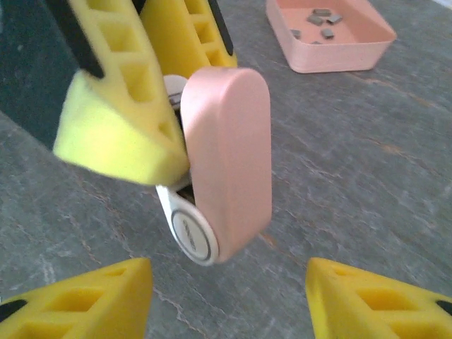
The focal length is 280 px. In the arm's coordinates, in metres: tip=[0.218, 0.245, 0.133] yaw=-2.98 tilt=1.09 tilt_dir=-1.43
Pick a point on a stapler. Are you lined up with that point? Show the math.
Stapler: pixel (227, 162)
Spot straight below the gripper: (229, 271)
Error right in the picture ≈ -0.002 m
Error up in the picture ≈ 0.019 m
Picture right, in the arm's axes = (cos(yaw), sin(yaw)) = (cos(-2.98), sin(-2.98)) = (-0.987, -0.161)
Picture up, in the arm's axes = (-sin(yaw), cos(yaw)) = (0.161, -0.987)
Move = error right * picture right + error up * picture up = -0.002 * (-0.987, -0.161) + 0.019 * (0.161, -0.987) = (0.005, -0.018) m
Target = tip + move = (0.218, 0.245) + (0.005, -0.018) = (0.223, 0.227) m
Distance to move = sqrt(0.005^2 + (-0.018)^2) = 0.019 m
Lined up (within 0.02 m)? 0.019 < 0.02, so yes
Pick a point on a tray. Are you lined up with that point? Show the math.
Tray: pixel (332, 60)
Spot straight below the gripper: (229, 271)
Error right in the picture ≈ 0.129 m
Error up in the picture ≈ 0.276 m
Picture right, in the arm's axes = (cos(yaw), sin(yaw)) = (cos(-2.98), sin(-2.98)) = (-0.987, -0.161)
Picture up, in the arm's axes = (-sin(yaw), cos(yaw)) = (0.161, -0.987)
Move = error right * picture right + error up * picture up = 0.129 * (-0.987, -0.161) + 0.276 * (0.161, -0.987) = (-0.083, -0.293) m
Target = tip + move = (0.218, 0.245) + (-0.083, -0.293) = (0.135, -0.048) m
Distance to move = sqrt((-0.083)^2 + (-0.293)^2) = 0.305 m
Lined up (within 0.02 m)? 0.305 >= 0.02, so no
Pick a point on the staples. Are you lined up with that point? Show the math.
Staples: pixel (321, 21)
Spot straight below the gripper: (229, 271)
Error right in the picture ≈ 0.145 m
Error up in the picture ≈ 0.399 m
Picture right, in the arm's axes = (cos(yaw), sin(yaw)) = (cos(-2.98), sin(-2.98)) = (-0.987, -0.161)
Picture up, in the arm's axes = (-sin(yaw), cos(yaw)) = (0.161, -0.987)
Move = error right * picture right + error up * picture up = 0.145 * (-0.987, -0.161) + 0.399 * (0.161, -0.987) = (-0.079, -0.417) m
Target = tip + move = (0.218, 0.245) + (-0.079, -0.417) = (0.139, -0.172) m
Distance to move = sqrt((-0.079)^2 + (-0.417)^2) = 0.424 m
Lined up (within 0.02 m)? 0.424 >= 0.02, so no
